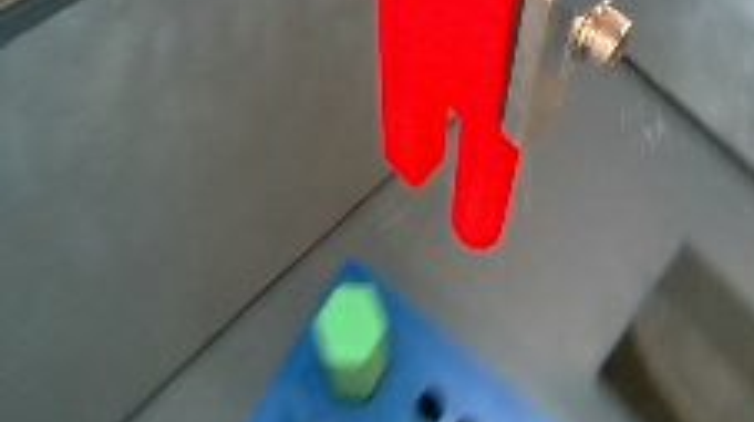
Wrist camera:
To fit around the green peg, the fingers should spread 4.2 cm.
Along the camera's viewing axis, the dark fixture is 39.1 cm out.
